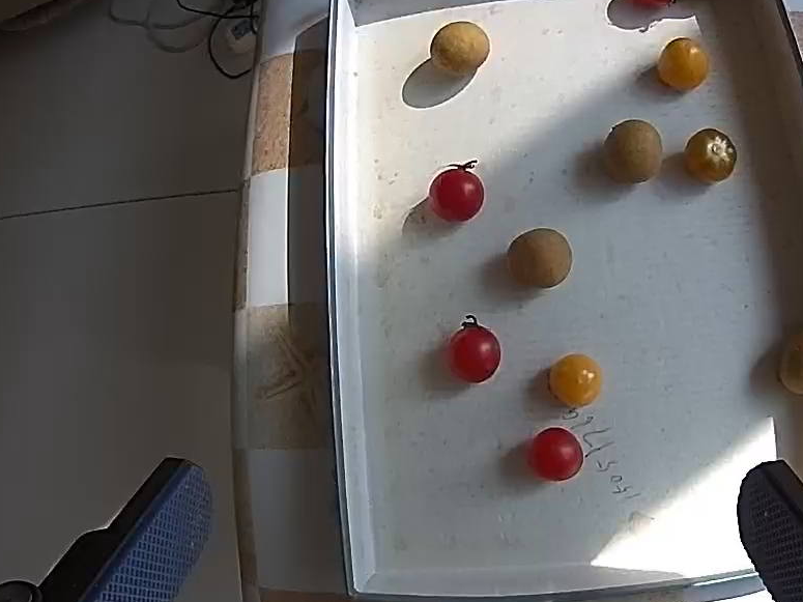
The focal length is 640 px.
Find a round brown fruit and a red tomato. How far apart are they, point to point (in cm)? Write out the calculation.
Round brown fruit: at (539, 257), depth ~ 25.3 cm
Red tomato: at (556, 453), depth ~ 24.1 cm
Difference in the image plane ~ 7.6 cm
Depth difference = 25.3 - 24.1 = 1.2 cm
Distance = sqrt(difference in the image plane**2 + depth difference**2) = sqrt(7.6**2 + 1.2**2) = 7.7 cm
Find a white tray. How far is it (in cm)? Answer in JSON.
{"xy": [688, 280], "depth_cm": 26.3}
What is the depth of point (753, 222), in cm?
26.4
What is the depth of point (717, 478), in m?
0.246
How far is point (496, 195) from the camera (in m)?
0.281
